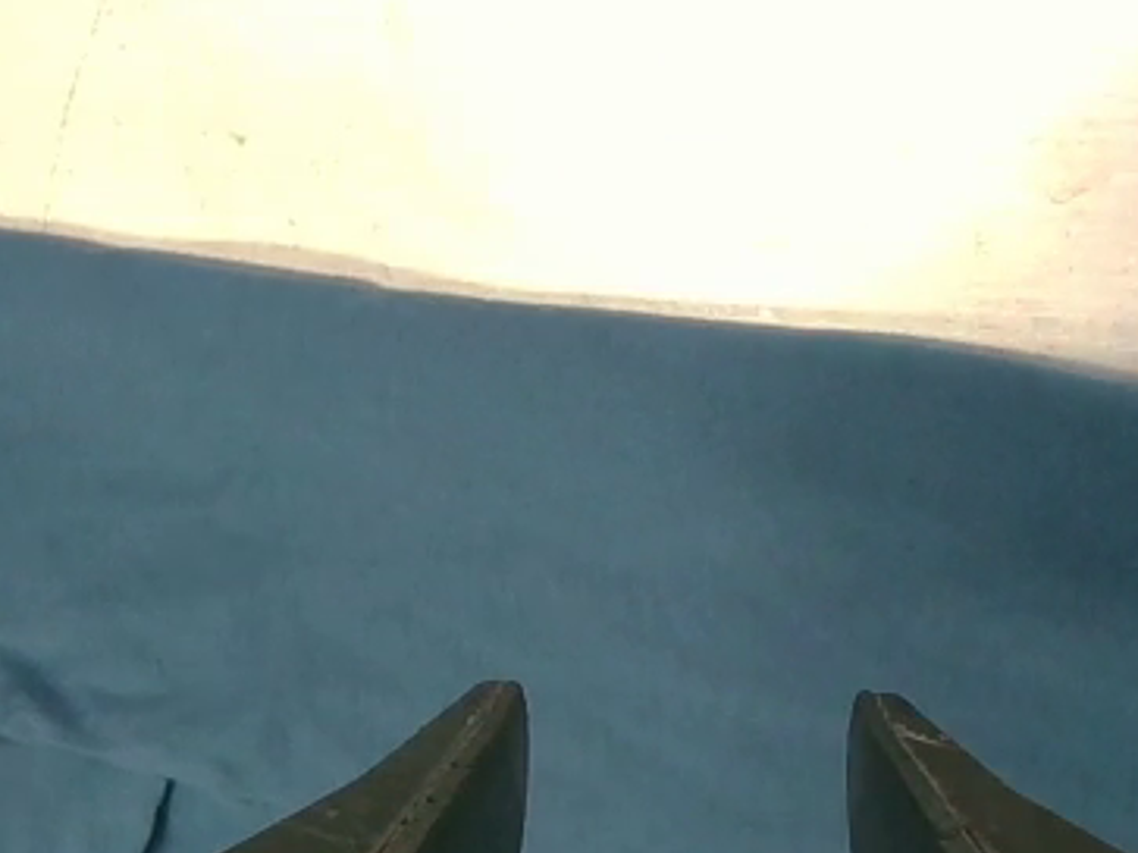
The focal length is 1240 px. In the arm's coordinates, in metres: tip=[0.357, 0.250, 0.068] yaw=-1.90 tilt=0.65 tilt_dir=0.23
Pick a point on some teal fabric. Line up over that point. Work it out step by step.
Teal fabric: at (653, 537)
Where the gripper would land: (827, 565)
Error right in the picture ~ -0.031 m
Error up in the picture ~ 0.001 m
Picture right, in the arm's axes = (cos(yaw), sin(yaw)) = (cos(-1.90), sin(-1.90)) = (-0.323, -0.946)
Picture up, in the arm's axes = (-sin(yaw), cos(yaw)) = (0.946, -0.323)
Move = error right * picture right + error up * picture up = -0.031 * (-0.323, -0.946) + 0.001 * (0.946, -0.323) = (0.011, 0.029) m
Target = tip + move = (0.357, 0.250) + (0.011, 0.029) = (0.368, 0.279) m
Distance to move = sqrt(0.011**2 + 0.029**2) = 0.031 m
Lined up already (within 0.02 m)? 0.031 >= 0.02, so no
